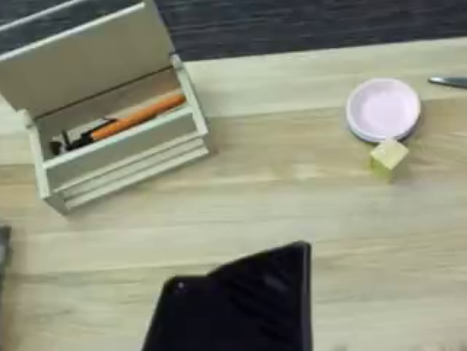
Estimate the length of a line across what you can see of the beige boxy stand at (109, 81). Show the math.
Actual span ≈ 18.3 cm
Edge pixels: (24, 117), (175, 55)
Apparent span = √((175 − 24)² + (117 − 55)²) = 163 px
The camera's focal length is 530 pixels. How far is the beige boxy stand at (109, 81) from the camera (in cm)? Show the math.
Depth = focal length × actual span ÷ apparent span = 530 × 18.3 ÷ 163 = 59.5 cm
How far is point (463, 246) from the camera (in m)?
0.53
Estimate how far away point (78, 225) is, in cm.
58.7
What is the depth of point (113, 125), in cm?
62.1
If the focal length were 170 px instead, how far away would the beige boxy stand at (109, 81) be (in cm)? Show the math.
Depth = focal length × actual span ÷ apparent span = 170 × 18.3 ÷ 163 = 19.1 cm
